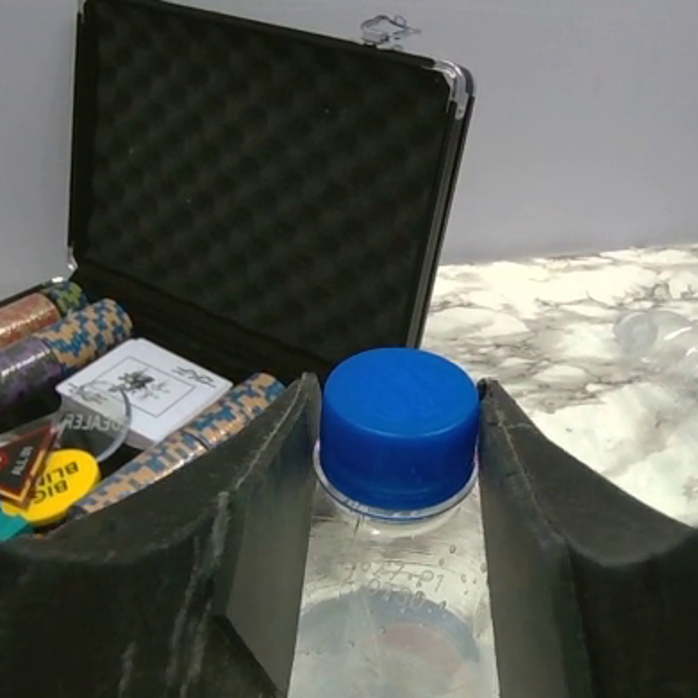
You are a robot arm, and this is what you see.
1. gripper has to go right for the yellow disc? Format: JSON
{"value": false}
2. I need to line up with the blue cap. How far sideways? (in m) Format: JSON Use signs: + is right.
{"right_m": 0.001}
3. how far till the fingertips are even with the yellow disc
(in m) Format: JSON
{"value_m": 0.085}
